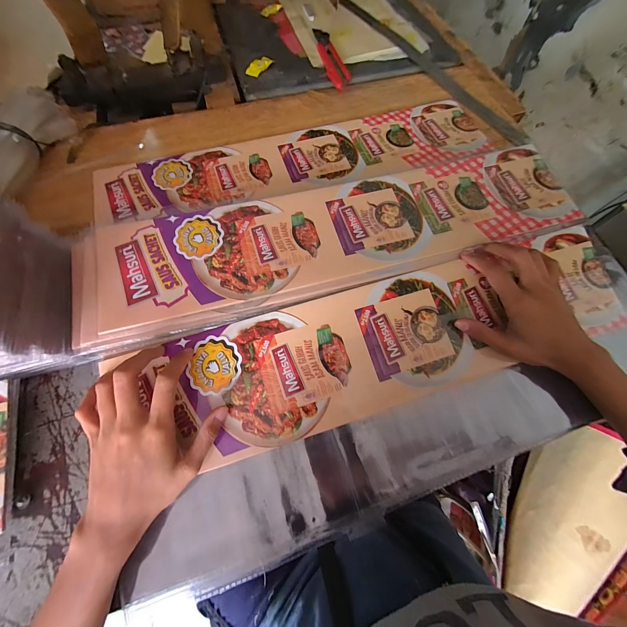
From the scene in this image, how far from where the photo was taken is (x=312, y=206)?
324 mm

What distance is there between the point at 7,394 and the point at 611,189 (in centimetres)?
123.1

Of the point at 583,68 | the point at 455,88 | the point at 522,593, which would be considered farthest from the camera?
the point at 583,68

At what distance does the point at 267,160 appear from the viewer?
384 mm

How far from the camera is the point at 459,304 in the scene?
0.296 metres

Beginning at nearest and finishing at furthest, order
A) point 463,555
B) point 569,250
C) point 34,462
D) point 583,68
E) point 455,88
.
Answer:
point 34,462
point 569,250
point 463,555
point 455,88
point 583,68

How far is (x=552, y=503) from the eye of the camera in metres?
0.536

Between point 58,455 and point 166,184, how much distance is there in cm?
32.7

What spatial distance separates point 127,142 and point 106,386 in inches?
14.47

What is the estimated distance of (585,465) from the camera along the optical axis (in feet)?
1.743

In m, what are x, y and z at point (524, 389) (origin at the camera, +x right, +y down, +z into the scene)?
(0.219, 0.079, 0.280)

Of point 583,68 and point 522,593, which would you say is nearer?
point 522,593

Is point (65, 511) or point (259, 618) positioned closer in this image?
point (65, 511)

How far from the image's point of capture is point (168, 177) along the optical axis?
366 millimetres

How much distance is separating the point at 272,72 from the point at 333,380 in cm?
52.2

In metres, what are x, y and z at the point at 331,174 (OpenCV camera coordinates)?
(0.025, -0.193, 0.375)

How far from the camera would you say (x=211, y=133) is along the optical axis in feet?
1.337

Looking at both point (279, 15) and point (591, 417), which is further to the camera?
point (279, 15)

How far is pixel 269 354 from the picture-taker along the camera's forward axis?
271mm

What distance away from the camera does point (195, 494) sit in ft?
0.788

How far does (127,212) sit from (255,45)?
1.374 ft

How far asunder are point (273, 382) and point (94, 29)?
1.918ft

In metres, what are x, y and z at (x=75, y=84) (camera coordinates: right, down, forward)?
(-0.361, -0.348, 0.409)
